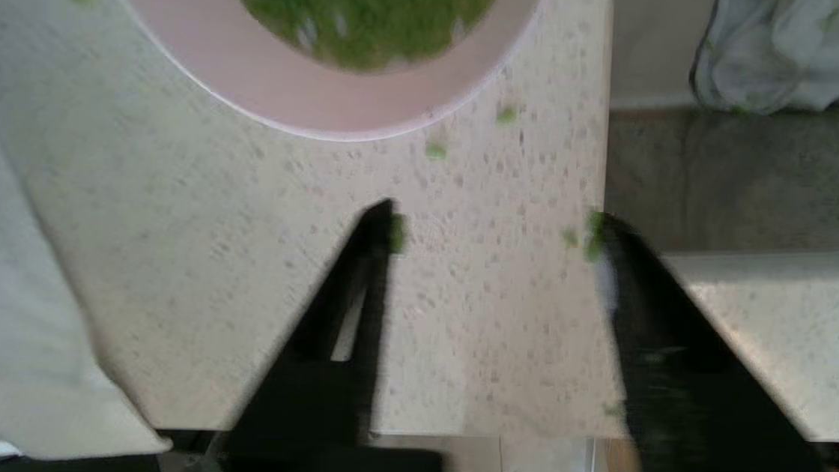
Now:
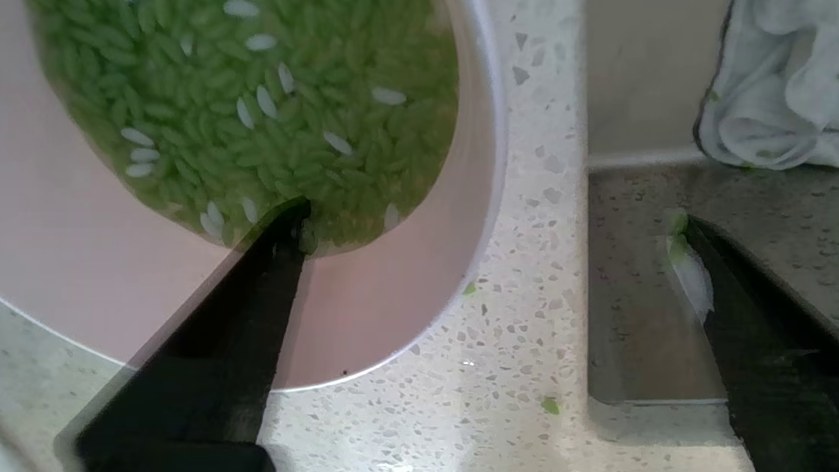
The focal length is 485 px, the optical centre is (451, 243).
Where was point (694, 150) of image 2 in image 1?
[689, 97]
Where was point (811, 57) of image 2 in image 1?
[795, 6]
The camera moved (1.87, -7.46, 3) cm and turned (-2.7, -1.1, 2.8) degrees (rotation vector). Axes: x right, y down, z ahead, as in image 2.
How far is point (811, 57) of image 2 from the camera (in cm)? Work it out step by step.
Same point in image 1: (795, 6)
Lens distortion: small
Without the rotation = (795, 6) rotated by (2.7, 1.1, -2.8) degrees = (805, -44)
Shift in y = -44 - 57 = -101 px
Pixels from centre = -44 - 243 = -287 px
Depth = (focal length × move down - pixels from centre × move ahead) / shift = (485 × (-7.46) - (-287) × 3) / (-101) = (-3618.1 - (-861)) / (-101) = -2757.1 / (-101) = 27.3 cm
